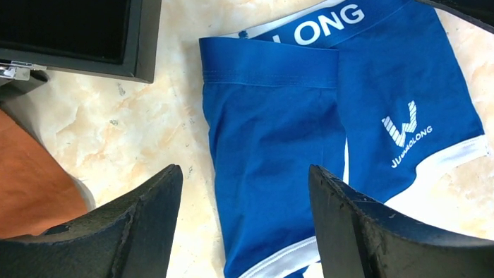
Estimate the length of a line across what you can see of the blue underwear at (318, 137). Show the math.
Actual span ≈ 22.9 cm
Opposite edges: (215, 177), (464, 81)
Span in the image = sqrt((464 - 215)^2 + (177 - 81)^2) = 267 px
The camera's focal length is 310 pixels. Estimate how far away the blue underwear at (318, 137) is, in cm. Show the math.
Depth = focal length * actual span / span in the image = 310 * 22.9 / 267 = 26.6 cm
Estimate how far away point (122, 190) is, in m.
0.238
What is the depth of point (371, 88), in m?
0.253
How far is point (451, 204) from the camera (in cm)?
28.6
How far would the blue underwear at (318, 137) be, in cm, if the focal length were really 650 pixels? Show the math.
Depth = focal length * actual span / span in the image = 650 * 22.9 / 267 = 55.7 cm
